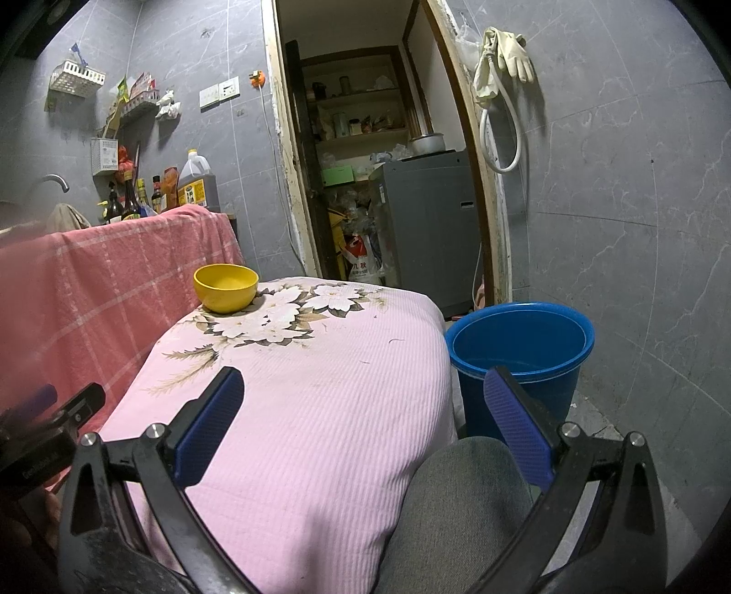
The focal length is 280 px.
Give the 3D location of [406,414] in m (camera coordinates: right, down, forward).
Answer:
(0.043, 0.115, 0.242)

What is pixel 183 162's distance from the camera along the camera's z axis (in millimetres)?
831

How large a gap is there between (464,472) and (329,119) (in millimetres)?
2354

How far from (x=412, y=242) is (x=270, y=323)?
96.9 cm

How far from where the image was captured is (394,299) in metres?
0.523

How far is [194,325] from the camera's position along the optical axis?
1.422 ft

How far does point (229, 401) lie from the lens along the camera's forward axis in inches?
3.76

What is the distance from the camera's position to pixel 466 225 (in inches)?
51.15

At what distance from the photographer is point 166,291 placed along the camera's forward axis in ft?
1.551

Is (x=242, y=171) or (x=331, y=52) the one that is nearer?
(x=242, y=171)

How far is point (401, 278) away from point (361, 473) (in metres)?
1.216

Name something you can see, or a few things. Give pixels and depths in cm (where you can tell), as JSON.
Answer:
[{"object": "grey washing machine", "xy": [430, 229], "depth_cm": 129.5}, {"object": "pink flowered cloth", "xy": [302, 411], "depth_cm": 23.8}, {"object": "red checked cloth", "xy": [92, 283]}, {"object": "yellow bowl", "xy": [225, 287]}, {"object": "blue bucket", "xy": [521, 357], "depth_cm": 52.3}]

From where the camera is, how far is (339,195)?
6.415 feet

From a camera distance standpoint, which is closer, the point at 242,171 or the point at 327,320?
the point at 327,320

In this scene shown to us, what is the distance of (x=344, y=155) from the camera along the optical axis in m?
2.063

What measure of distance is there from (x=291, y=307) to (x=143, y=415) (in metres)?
0.338

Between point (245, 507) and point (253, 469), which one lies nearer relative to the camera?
point (245, 507)

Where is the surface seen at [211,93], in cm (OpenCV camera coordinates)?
(-56.6, -74.9, 75.7)
